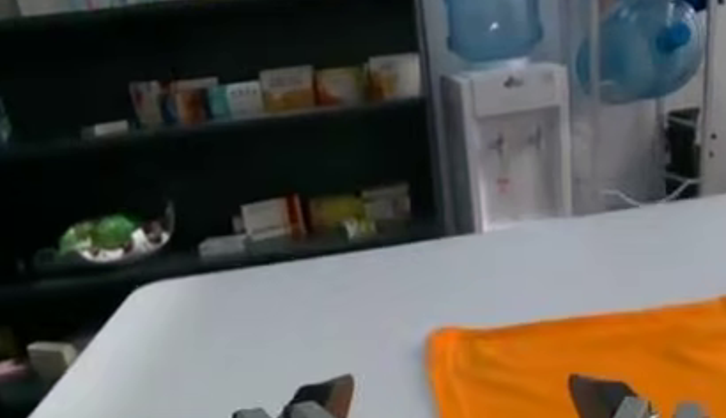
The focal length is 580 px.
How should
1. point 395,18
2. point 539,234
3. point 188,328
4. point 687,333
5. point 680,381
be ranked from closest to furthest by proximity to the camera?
1. point 680,381
2. point 687,333
3. point 188,328
4. point 539,234
5. point 395,18

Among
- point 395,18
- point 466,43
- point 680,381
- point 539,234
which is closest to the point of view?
point 680,381

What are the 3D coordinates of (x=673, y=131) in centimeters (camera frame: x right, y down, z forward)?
(104.7, -26.3, 185.9)

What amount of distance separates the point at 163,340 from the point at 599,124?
1.801 meters

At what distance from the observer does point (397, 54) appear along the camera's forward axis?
1839 millimetres

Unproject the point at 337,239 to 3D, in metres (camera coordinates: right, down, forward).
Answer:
(-0.071, 0.094, 1.761)

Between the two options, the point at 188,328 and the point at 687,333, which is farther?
the point at 188,328

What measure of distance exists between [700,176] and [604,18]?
1.849 ft

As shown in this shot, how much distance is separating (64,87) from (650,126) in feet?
6.223

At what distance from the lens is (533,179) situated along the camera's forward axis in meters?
1.642

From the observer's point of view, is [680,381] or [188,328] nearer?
[680,381]

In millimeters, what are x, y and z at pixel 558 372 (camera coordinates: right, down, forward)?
(136, 114, 385)

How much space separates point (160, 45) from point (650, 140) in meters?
1.636

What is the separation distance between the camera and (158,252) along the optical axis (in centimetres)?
185.0

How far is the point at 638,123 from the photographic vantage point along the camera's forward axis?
1964mm

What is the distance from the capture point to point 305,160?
1.926 meters

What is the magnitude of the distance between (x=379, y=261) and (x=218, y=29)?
54.79 inches

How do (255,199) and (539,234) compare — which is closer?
(539,234)

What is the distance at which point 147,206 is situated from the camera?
1.971 m

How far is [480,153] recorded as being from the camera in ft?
5.186

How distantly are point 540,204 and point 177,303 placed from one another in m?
1.272

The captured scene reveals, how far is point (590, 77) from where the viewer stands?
5.387ft

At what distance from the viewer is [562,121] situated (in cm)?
156.7
